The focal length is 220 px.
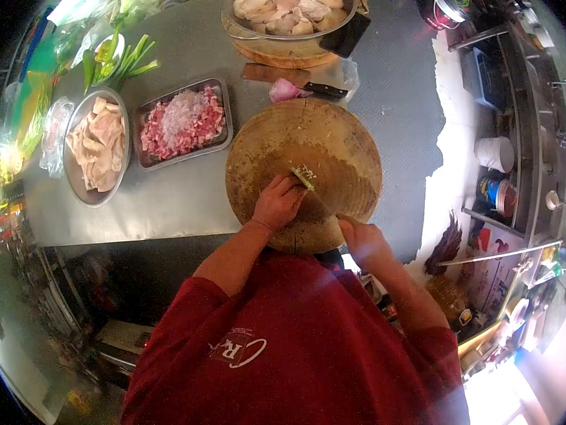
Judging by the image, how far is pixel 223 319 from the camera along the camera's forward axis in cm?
28.6

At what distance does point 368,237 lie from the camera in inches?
15.36

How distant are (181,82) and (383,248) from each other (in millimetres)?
641

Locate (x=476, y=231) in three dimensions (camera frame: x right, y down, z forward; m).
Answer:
(1.622, 0.140, 1.274)

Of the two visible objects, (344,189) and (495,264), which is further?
(495,264)

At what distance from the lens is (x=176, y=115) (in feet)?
1.45

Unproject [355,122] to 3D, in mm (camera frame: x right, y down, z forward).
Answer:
(161, -205, 443)

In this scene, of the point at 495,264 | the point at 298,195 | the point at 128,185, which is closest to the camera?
the point at 298,195

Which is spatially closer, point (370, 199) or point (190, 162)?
point (370, 199)

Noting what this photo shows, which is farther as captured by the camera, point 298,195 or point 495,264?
point 495,264

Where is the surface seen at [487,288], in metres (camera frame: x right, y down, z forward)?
(1.652, 0.606, 1.077)

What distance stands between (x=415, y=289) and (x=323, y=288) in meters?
0.18

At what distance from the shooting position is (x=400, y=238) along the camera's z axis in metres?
1.39

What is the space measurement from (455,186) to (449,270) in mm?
734

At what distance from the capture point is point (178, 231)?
0.61 metres

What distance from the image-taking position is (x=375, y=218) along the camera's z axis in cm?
135.6

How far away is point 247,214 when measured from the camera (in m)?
0.51

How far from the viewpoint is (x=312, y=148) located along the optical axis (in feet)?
1.53

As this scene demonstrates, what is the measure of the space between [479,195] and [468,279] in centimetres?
71.9

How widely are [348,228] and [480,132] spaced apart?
5.416ft

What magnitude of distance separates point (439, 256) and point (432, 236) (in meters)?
0.22

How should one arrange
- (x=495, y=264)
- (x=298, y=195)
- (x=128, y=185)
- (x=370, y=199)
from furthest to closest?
1. (x=495, y=264)
2. (x=128, y=185)
3. (x=370, y=199)
4. (x=298, y=195)

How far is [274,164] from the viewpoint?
0.48 metres
